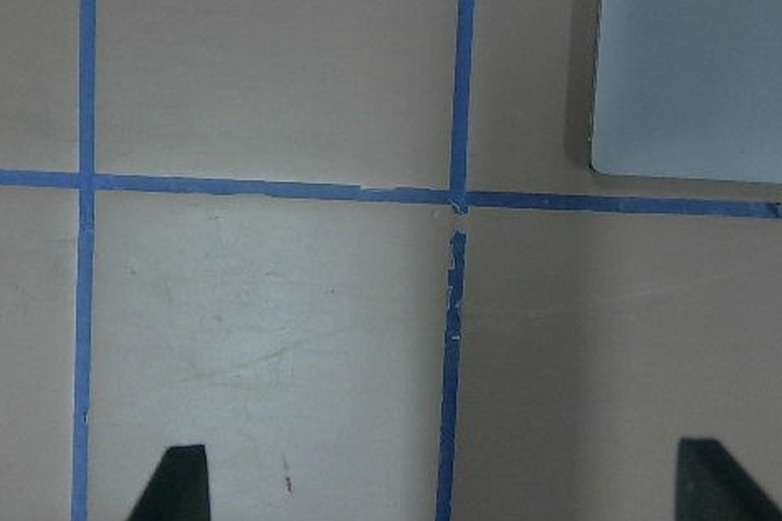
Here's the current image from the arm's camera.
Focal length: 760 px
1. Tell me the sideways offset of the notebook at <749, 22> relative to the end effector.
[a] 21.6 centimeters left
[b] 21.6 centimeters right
[b] 21.6 centimeters right
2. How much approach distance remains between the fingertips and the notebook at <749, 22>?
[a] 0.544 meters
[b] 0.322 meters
[b] 0.322 meters
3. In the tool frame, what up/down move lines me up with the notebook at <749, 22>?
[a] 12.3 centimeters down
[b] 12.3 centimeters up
[b] 12.3 centimeters up
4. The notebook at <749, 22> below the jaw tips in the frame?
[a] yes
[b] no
[b] no
